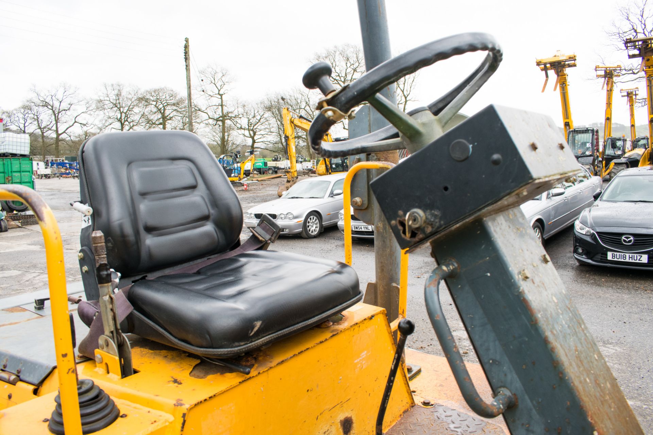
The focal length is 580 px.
Input: Estimate the actual length of the seat cushion seen at (x=246, y=297).
Output: 0.50 m, roughly.
Input: From this vantage point, how far off is the seat cushion seen at (x=246, y=297)?
Output: That's 1.26 m.
Input: What's the depth of the hydraulic lever seen at (x=110, y=310) in this frame?
Output: 1.16 m.
Input: Give me a length estimate for the hydraulic lever seen at (x=110, y=310).
Output: It comes to about 0.30 m.
